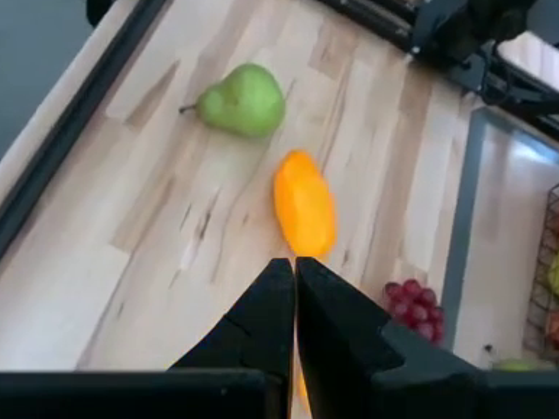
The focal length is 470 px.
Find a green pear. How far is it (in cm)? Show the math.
Pixel: (245, 100)
Edge pixels: (220, 129), (274, 76)
Size in the image = √((274 - 220)² + (129 - 76)²) = 76 px
Actual size ≈ 7.7 cm
Distance from the camera = focal length × actual size / size in the image = 470 × 7.7 / 76 = 47.6 cm
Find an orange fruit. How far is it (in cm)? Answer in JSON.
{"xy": [304, 203], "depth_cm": 46.0}
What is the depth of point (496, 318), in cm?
54.0
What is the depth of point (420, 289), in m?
0.48
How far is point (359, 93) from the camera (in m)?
0.59
